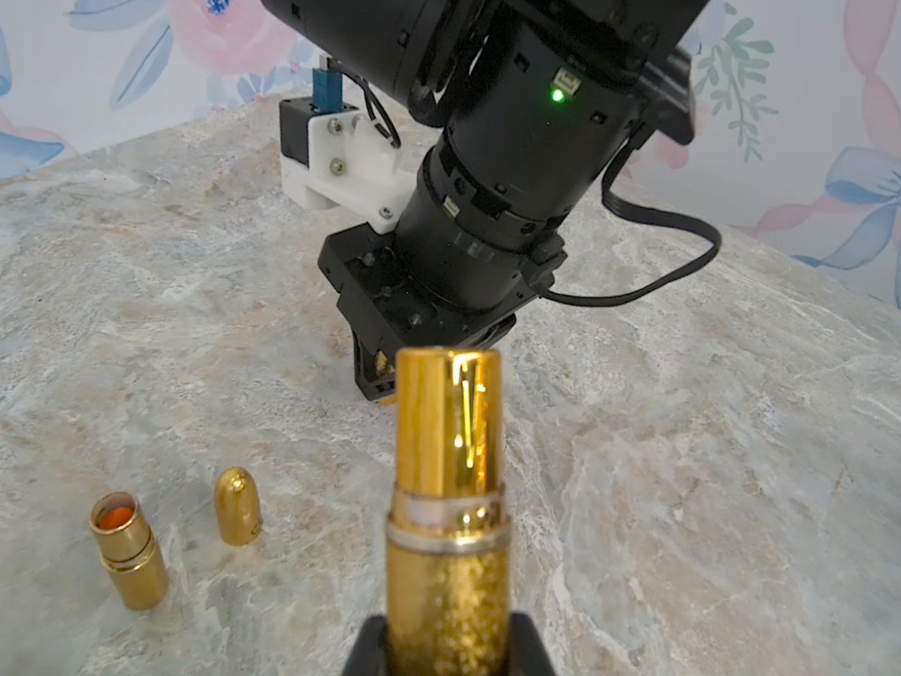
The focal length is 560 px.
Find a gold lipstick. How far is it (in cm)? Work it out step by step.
Pixel: (446, 515)
Edge pixels: (388, 572), (508, 574)
Size in pixels = sqrt((508 - 388)^2 + (574 - 572)^2) = 120 px
Actual size: about 1.6 cm
Distance = focal length * actual size / size in pixels = 560 * 1.6 / 120 = 7.5 cm
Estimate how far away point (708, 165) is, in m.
0.583
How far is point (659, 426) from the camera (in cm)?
35.5
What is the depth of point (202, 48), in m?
0.521
